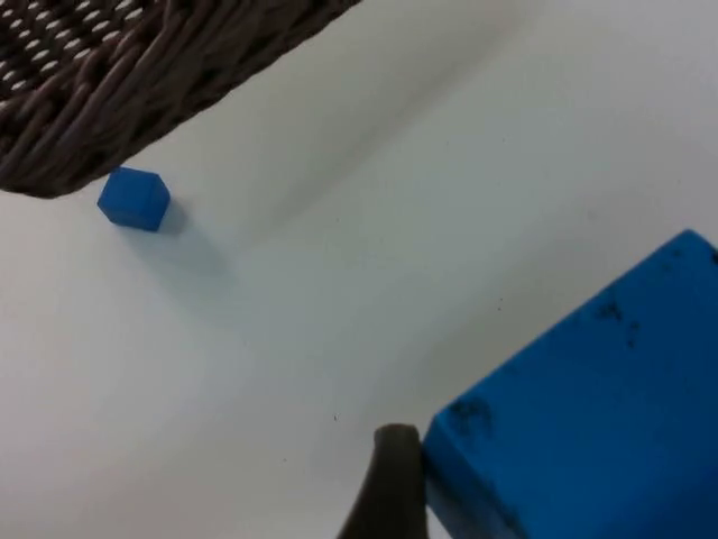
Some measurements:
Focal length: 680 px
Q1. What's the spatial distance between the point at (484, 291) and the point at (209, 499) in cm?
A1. 20.1

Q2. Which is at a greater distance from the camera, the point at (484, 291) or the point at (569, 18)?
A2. point at (569, 18)

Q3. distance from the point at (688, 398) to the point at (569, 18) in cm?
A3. 47.3

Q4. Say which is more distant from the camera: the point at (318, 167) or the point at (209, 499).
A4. point at (318, 167)

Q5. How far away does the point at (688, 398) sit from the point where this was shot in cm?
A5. 9.6

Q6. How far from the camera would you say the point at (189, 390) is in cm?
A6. 40.0

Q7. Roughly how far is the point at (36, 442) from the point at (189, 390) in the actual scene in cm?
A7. 8.8

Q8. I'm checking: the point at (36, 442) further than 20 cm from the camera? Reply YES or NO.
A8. YES

